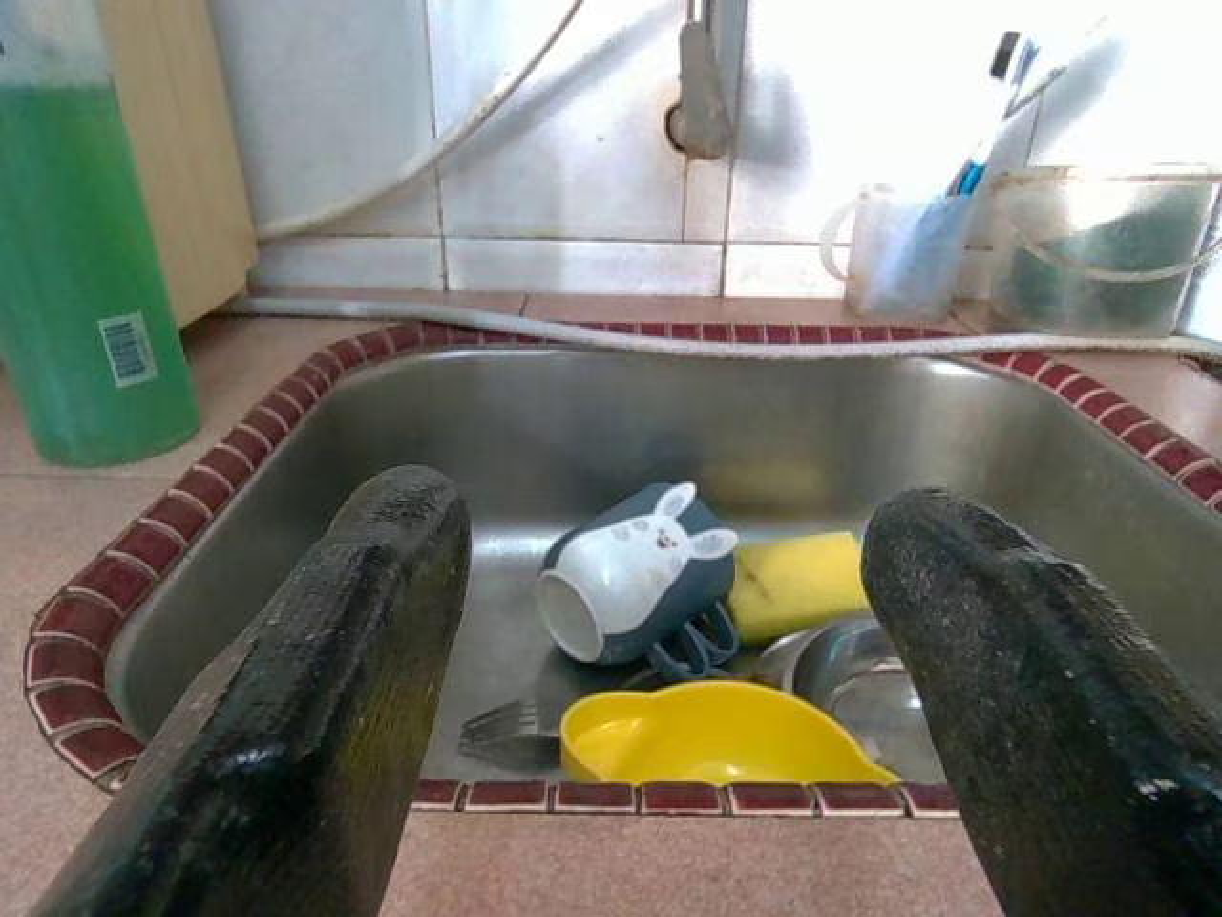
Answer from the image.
Was the camera aimed too far right to have the yellow sponge centred? -> No.
If the camera rolled a full turn around its lens axis, which side of the image would the yellow sponge be on, right or left? -> Right.
